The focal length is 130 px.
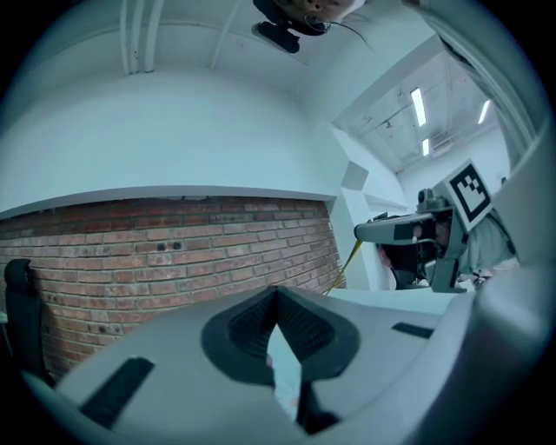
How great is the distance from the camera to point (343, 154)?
875 millimetres

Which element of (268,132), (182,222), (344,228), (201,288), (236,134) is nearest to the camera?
(201,288)

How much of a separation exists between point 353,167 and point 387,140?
10.731 ft

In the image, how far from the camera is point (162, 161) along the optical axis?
428 millimetres

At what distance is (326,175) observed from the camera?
39.67 inches

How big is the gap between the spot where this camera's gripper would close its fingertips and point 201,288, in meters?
0.560

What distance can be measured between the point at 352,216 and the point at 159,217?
117.3 centimetres

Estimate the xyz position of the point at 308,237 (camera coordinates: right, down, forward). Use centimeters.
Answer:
(21.2, 10.6, 87.6)

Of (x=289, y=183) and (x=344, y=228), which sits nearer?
(x=289, y=183)

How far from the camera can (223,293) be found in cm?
52.5

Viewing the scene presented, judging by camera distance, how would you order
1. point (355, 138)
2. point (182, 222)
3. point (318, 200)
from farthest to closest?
point (355, 138) → point (318, 200) → point (182, 222)

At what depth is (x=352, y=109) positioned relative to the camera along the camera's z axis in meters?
0.878

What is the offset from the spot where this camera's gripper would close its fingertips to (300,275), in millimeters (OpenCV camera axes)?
(127, 266, 642)

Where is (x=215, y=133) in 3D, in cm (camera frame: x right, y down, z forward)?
(-34.3, -49.3, 60.5)

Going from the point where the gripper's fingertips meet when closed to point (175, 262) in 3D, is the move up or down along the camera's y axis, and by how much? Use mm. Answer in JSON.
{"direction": "down", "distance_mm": 122}

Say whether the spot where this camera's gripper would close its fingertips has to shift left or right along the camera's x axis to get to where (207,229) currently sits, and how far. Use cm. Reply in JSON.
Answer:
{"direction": "left", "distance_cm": 34.5}

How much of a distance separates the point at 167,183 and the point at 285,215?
0.652m

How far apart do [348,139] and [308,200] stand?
0.785 metres

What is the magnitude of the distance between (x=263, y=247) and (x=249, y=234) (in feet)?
0.338

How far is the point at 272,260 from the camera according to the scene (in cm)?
69.5

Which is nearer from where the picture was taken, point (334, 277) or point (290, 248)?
point (290, 248)

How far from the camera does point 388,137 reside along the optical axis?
2.400 m

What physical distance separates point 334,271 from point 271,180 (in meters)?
0.778

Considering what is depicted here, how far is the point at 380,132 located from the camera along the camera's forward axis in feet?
7.336

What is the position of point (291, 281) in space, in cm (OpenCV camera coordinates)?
(7.8, 33.8, 71.0)

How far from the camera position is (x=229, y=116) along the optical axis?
2.283 feet

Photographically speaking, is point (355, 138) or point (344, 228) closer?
point (344, 228)
